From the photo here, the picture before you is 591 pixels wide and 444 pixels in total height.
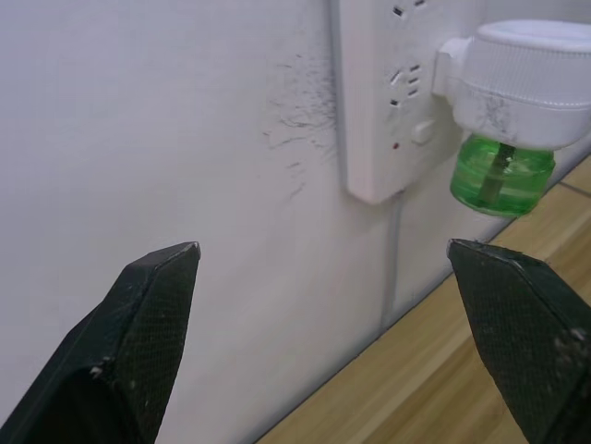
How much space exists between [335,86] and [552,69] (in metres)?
0.095

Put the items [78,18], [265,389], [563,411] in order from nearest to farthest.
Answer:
[563,411], [78,18], [265,389]

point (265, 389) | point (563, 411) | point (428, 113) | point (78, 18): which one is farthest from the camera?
point (265, 389)

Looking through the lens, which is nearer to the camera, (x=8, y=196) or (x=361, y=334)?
(x=8, y=196)

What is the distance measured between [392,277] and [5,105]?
31.2 centimetres

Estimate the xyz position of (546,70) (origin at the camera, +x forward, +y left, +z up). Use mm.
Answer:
(131, -92, 56)

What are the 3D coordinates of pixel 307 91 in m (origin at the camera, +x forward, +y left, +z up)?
(0.183, -0.006, 0.066)

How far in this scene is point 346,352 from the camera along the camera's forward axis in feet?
1.167

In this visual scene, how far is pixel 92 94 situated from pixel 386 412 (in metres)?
0.323

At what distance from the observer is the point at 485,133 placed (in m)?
0.161

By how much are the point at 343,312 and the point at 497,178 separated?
183mm

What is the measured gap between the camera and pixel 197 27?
14.3cm

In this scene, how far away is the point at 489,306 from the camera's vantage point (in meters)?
0.082

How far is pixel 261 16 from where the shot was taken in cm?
15.2

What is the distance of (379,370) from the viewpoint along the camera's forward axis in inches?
13.58

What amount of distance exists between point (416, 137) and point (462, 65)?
0.164ft

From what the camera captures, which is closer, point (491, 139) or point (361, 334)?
point (491, 139)

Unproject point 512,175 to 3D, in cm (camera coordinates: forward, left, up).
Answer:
(16.5, -10.0, 2.2)

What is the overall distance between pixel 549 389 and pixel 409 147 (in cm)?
16.6

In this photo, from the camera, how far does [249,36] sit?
154 millimetres

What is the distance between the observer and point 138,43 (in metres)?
0.133

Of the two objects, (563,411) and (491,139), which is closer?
(563,411)

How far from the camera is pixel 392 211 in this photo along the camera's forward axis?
28.4 centimetres
